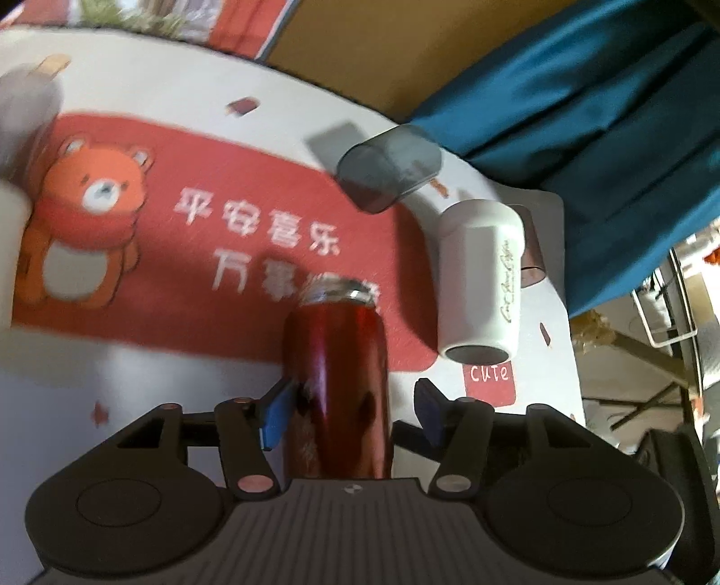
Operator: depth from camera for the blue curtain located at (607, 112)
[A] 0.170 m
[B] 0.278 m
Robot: [B]
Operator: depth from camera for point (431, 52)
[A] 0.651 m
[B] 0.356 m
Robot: [B]
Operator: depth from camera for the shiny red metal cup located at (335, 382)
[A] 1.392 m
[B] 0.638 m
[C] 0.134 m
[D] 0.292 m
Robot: [C]
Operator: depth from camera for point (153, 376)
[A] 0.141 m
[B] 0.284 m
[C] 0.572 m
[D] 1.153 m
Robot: [A]
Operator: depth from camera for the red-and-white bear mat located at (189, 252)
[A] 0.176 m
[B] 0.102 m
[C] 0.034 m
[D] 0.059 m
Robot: [A]
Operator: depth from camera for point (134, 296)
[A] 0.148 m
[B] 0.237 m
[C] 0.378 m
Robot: [A]
